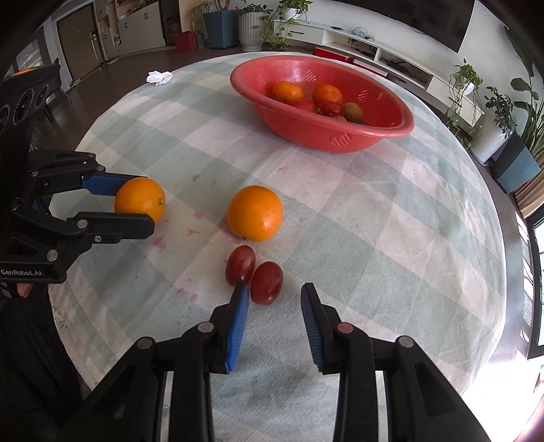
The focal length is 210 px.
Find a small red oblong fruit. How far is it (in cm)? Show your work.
Pixel: (267, 281)
Edges: (260, 304), (273, 262)
Apparent span = √((273 − 260)² + (304 − 262)²) = 44 px
Real span ≈ 2.7 cm
Depth = focal length × real span / apparent span = 210 × 2.7 / 44 = 12.9 cm
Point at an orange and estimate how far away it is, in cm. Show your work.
Pixel: (255, 209)
Edges: (229, 203), (281, 222)
Apparent span = √((281 − 229)² + (222 − 203)²) = 55 px
Real span ≈ 3.5 cm
Depth = focal length × real span / apparent span = 210 × 3.5 / 55 = 13.4 cm
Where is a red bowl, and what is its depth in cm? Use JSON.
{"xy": [388, 117], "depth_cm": 18.4}
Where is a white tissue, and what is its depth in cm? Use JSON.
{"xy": [155, 77], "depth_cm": 24.3}
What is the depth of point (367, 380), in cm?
5.0
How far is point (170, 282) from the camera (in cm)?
13.2
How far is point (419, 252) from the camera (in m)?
0.150
